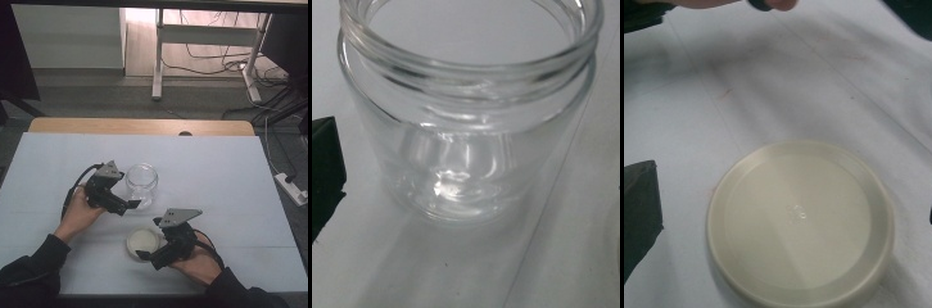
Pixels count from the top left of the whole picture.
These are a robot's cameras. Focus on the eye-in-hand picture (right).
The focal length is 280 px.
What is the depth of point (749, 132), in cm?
18.1
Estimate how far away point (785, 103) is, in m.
0.194
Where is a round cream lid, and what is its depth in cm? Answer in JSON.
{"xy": [797, 222], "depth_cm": 11.9}
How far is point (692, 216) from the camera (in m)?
0.149
